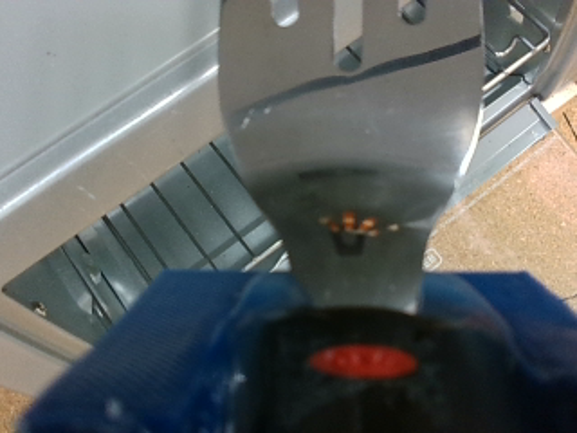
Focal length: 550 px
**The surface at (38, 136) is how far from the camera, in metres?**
Around 0.160 metres.

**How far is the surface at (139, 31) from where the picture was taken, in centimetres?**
Around 16.8 centimetres.

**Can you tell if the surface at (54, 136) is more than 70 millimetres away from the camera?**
Yes.

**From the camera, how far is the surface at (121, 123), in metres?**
Around 0.161 metres.

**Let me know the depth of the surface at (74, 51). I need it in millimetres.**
Around 167 millimetres.

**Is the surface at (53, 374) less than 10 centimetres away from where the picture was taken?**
No.

